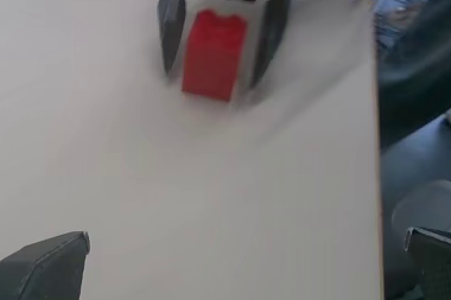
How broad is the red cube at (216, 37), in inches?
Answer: The red cube at (216, 37): about 1.2 inches.
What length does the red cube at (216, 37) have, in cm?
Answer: Looks like 4.8 centimeters.
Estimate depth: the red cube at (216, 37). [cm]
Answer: Looks like 27.3 centimeters.
